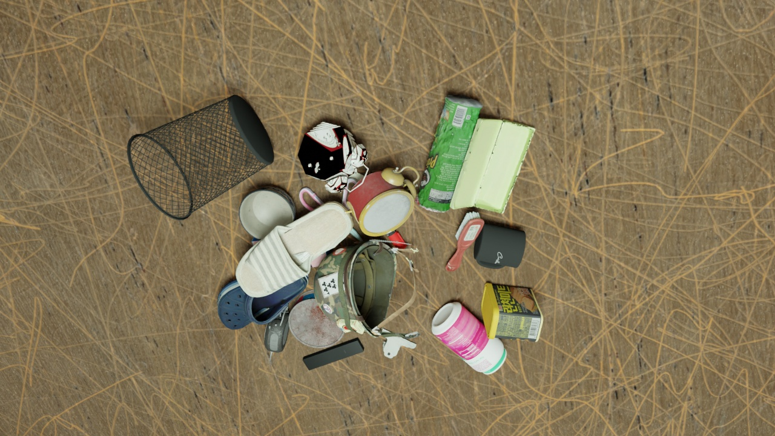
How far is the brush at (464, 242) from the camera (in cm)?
115.3
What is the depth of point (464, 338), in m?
1.18
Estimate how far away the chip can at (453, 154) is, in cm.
107.4
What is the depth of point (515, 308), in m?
1.13
